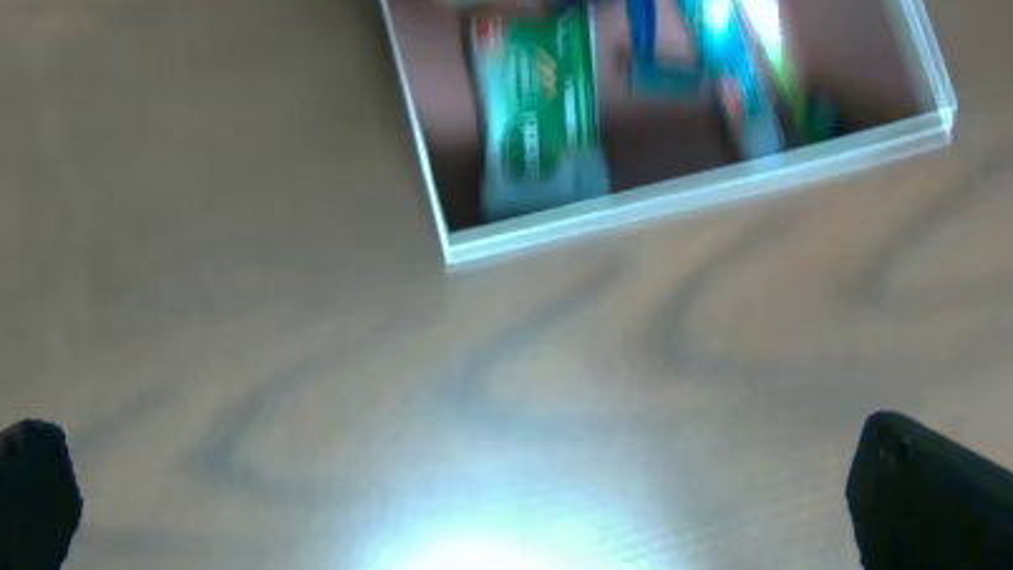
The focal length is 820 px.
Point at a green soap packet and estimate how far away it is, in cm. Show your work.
Pixel: (532, 56)
Endpoints: (482, 118), (595, 109)
Span in pixels = sqrt((595 - 482)^2 + (118 - 109)^2) = 113 px
Actual span ≈ 4.9 cm
Depth = focal length * actual span / span in pixels = 820 * 4.9 / 113 = 35.6 cm
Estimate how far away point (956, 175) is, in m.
0.379
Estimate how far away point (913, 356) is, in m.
0.366
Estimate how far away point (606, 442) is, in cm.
36.2
